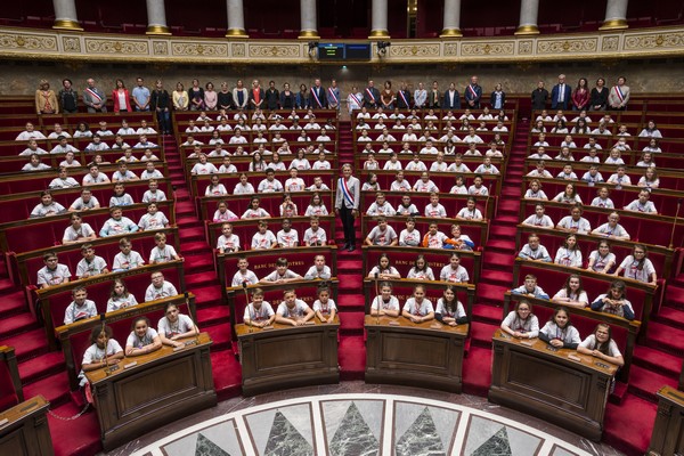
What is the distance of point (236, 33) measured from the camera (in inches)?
479

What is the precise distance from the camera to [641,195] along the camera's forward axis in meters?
5.86

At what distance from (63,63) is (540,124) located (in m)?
9.95

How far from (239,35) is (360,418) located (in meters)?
10.4

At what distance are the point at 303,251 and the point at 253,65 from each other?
27.2 feet

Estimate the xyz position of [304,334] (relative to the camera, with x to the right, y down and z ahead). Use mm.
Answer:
(-339, 976, 4617)

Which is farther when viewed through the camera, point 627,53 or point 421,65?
point 421,65

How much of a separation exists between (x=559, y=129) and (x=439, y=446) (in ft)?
22.5

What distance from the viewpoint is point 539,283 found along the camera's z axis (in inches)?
204

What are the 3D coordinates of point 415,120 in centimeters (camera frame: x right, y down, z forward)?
(143, -210, 984)

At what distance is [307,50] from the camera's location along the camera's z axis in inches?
488

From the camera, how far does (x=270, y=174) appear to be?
704 cm

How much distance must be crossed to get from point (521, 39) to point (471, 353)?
9.20 m

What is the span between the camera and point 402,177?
7117 mm

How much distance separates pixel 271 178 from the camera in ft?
23.2

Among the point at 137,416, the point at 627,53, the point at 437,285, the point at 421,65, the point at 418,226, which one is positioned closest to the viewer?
the point at 137,416

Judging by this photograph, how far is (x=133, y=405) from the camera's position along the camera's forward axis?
13.2ft

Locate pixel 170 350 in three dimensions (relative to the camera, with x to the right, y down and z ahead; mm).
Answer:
(-1424, 1017, 4184)

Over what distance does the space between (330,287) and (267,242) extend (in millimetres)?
1197

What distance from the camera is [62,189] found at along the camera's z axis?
6297 millimetres

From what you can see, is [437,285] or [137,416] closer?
[137,416]

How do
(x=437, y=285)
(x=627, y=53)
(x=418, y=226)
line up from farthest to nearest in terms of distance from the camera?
(x=627, y=53)
(x=418, y=226)
(x=437, y=285)

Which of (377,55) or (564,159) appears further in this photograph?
(377,55)
